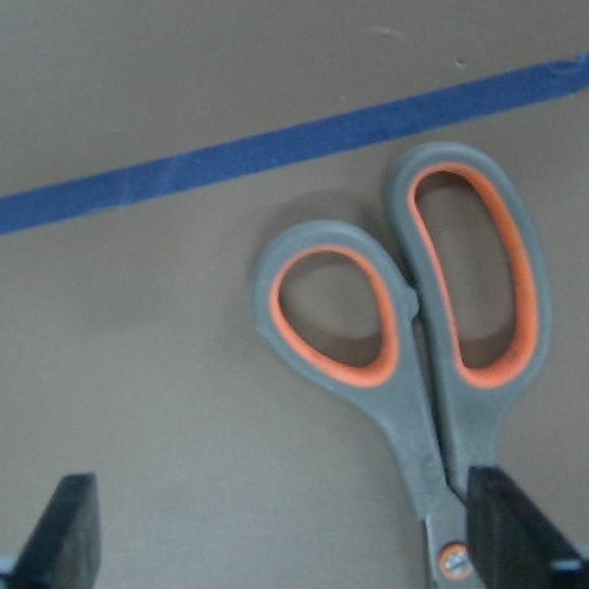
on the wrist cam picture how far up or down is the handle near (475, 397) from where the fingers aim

Up 0.017 m

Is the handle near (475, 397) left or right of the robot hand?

Right

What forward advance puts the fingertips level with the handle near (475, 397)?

About 0.020 m

